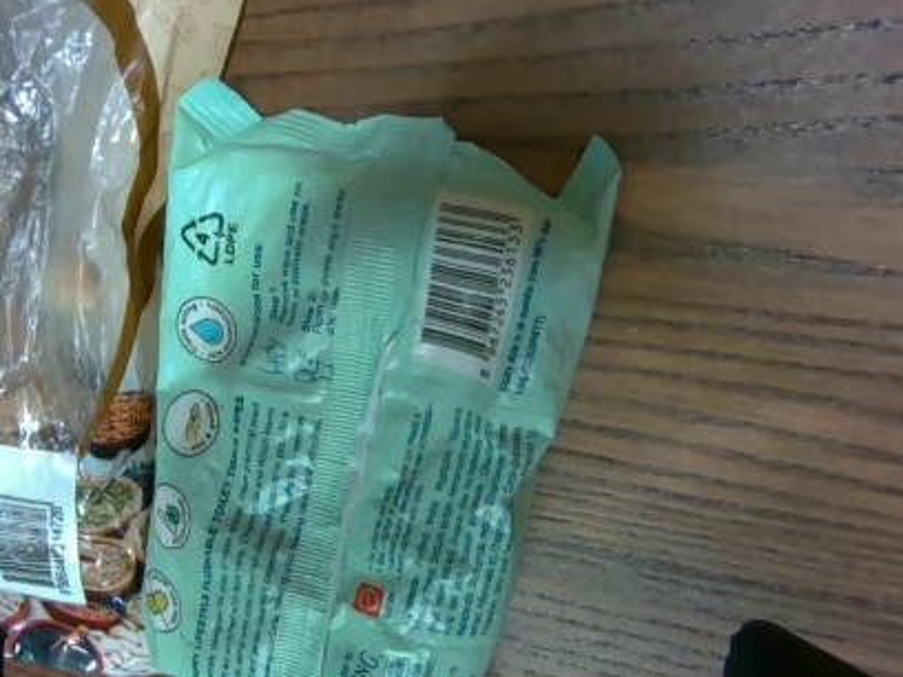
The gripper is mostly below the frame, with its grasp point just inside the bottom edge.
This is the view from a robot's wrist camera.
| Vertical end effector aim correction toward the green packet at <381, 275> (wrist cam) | Up |
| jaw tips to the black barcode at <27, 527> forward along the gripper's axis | 5cm |
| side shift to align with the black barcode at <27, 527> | Left by 7cm |
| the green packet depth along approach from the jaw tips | 5cm |
